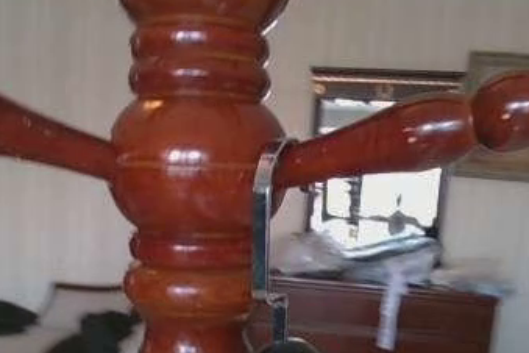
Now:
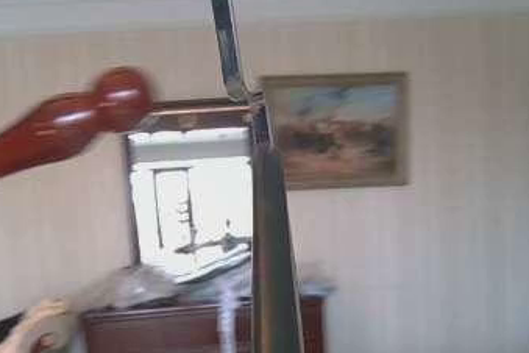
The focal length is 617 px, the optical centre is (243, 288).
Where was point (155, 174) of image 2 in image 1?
hidden
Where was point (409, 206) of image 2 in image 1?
out of view
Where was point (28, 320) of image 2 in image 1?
hidden
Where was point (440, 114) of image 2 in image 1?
out of view
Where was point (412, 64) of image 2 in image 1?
out of view
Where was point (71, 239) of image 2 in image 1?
hidden
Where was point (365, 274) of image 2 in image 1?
out of view
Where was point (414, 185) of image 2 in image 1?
out of view
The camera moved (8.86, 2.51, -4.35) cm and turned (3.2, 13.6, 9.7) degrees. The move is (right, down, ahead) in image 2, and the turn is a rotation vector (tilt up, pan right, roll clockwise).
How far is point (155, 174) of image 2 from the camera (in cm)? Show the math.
In image 1: hidden, so can't triangulate
Depth by eye ≈ 329.4 cm
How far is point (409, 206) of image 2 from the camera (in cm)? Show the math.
In image 1: out of view, so can't triangulate
Depth by eye ≈ 348.0 cm
